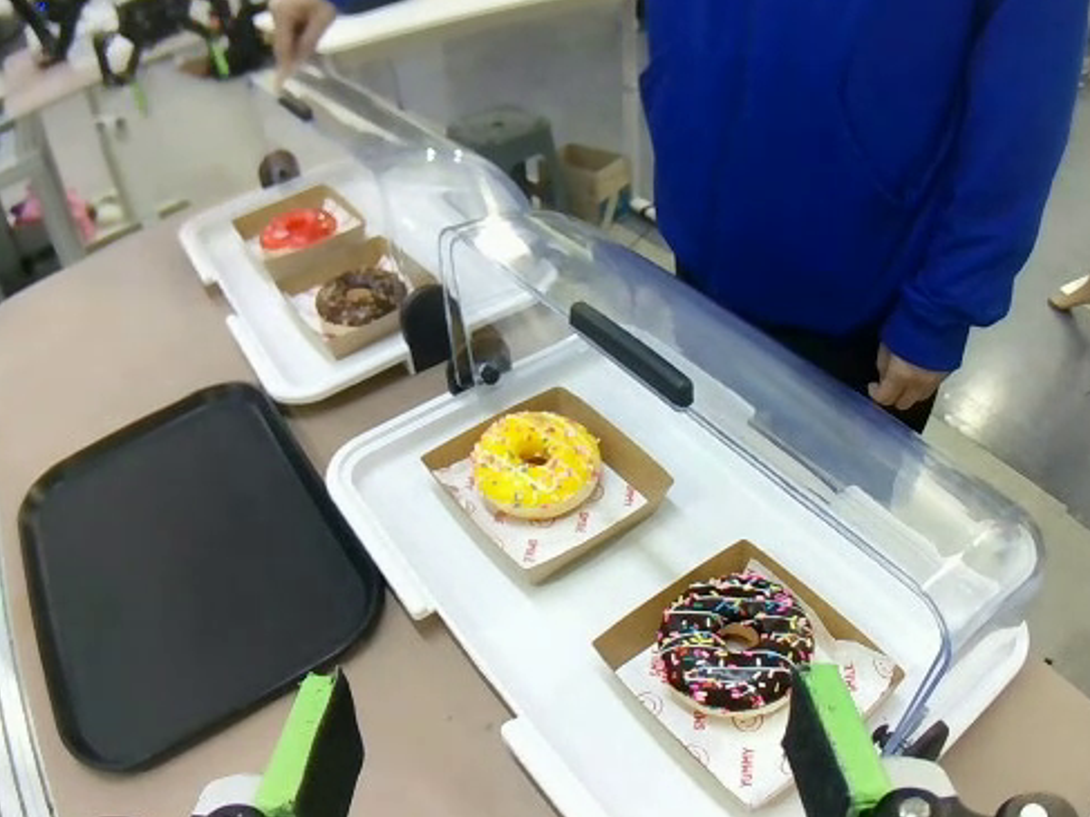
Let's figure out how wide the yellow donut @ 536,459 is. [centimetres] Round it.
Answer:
Around 9 centimetres
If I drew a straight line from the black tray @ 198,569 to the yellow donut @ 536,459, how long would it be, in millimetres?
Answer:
Around 275 millimetres
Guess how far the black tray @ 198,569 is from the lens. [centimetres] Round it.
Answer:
Around 55 centimetres
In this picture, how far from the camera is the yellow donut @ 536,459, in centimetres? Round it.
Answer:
Around 60 centimetres
